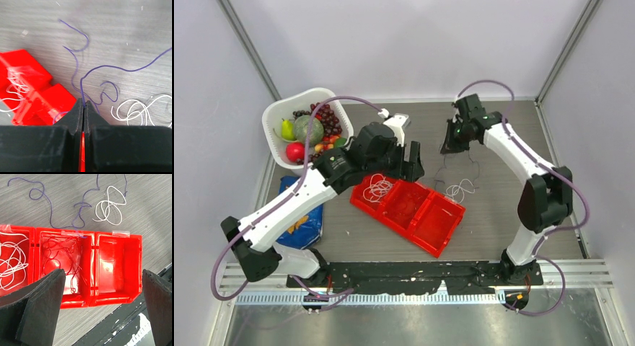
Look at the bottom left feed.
distance, fingertips to the tray at column 116, row 238	25 centimeters
